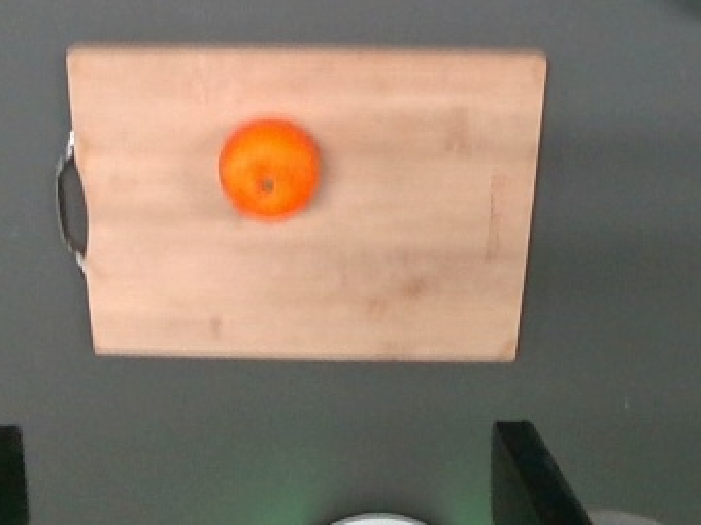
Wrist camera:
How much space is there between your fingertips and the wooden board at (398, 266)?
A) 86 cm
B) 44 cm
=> B)
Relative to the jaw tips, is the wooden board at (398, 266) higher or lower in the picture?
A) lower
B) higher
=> B)
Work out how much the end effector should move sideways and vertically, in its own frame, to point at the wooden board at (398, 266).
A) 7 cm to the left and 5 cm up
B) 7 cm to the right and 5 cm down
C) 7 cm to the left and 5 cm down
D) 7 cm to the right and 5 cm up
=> B)
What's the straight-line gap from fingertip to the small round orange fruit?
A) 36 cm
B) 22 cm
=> A)
